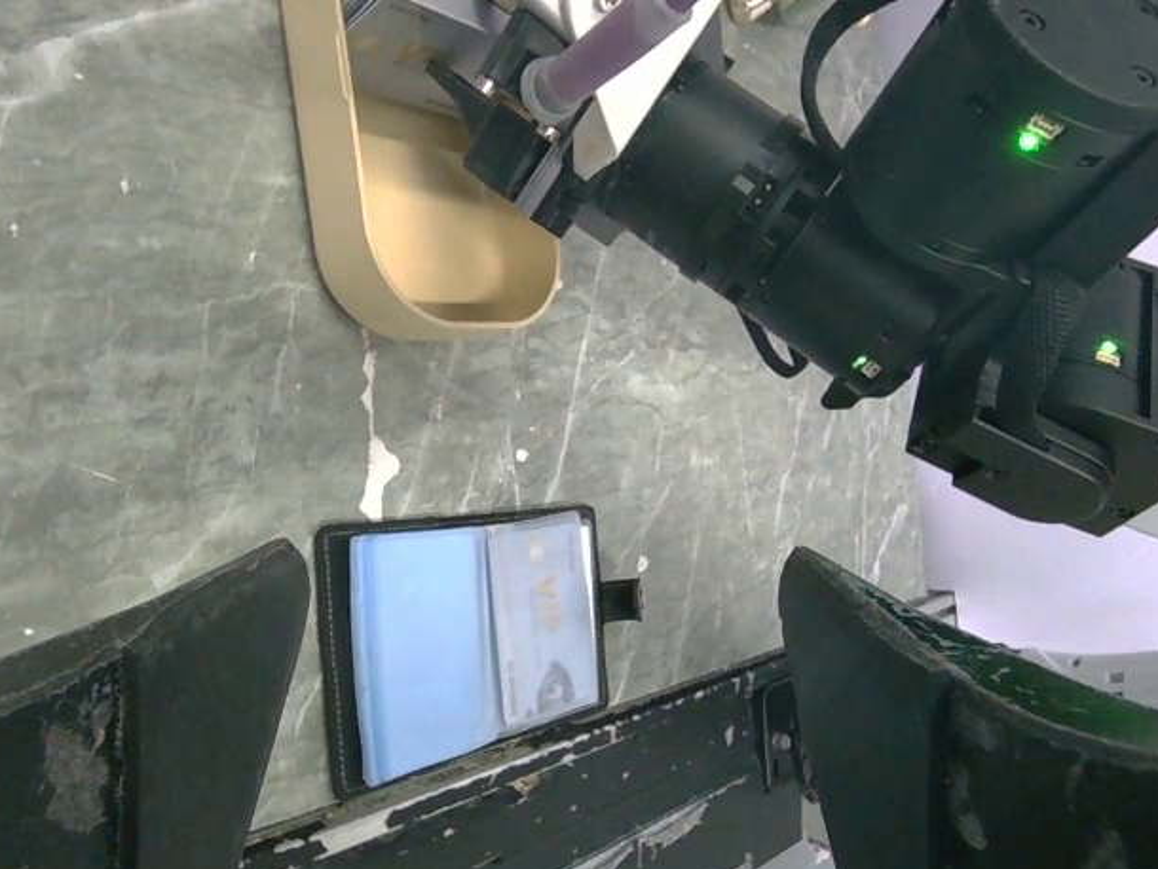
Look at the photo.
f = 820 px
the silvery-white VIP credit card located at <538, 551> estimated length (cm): 9
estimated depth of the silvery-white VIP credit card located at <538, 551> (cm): 39
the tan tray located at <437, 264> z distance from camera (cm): 36
